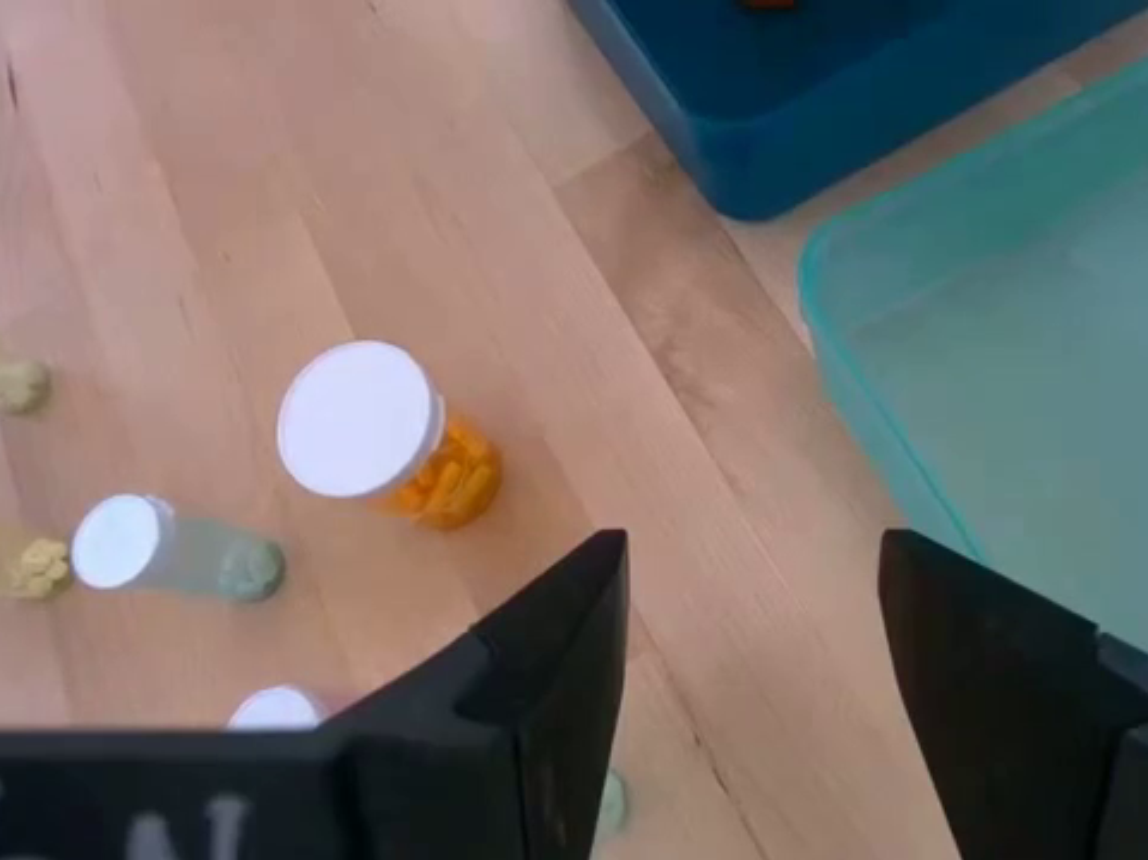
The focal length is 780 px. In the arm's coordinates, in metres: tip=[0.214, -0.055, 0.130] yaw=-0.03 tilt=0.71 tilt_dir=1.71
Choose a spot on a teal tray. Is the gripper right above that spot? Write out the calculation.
Teal tray: at (1127, 312)
Spot straight below the gripper: (776, 641)
Error right in the picture ~ 0.118 m
Error up in the picture ~ 0.103 m
Picture right, in the arm's axes = (cos(yaw), sin(yaw)) = (cos(-0.03), sin(-0.03)) = (1.000, -0.030)
Picture up, in the arm's axes = (-sin(yaw), cos(yaw)) = (0.030, 1.000)
Move = error right * picture right + error up * picture up = 0.118 * (1.000, -0.030) + 0.103 * (0.030, 1.000) = (0.121, 0.099) m
New position = tip + move = (0.214, -0.055) + (0.121, 0.099) = (0.335, 0.044) m
Length of the move = sqrt(0.121**2 + 0.099**2) = 0.156 m
Lined up (within 0.02 m)? 0.156 >= 0.02, so no
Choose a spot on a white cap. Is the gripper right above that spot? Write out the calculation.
White cap: at (360, 415)
Spot straight below the gripper: (776, 641)
Error right in the picture ~ -0.104 m
Error up in the picture ~ 0.053 m
Picture right, in the arm's axes = (cos(yaw), sin(yaw)) = (cos(-0.03), sin(-0.03)) = (1.000, -0.030)
Picture up, in the arm's axes = (-sin(yaw), cos(yaw)) = (0.030, 1.000)
Move = error right * picture right + error up * picture up = -0.104 * (1.000, -0.030) + 0.053 * (0.030, 1.000) = (-0.102, 0.056) m
New position = tip + move = (0.214, -0.055) + (-0.102, 0.056) = (0.112, 0.001) m
Length of the move = sqrt((-0.102)**2 + 0.056**2) = 0.116 m
Lined up (within 0.02 m)? 0.116 >= 0.02, so no
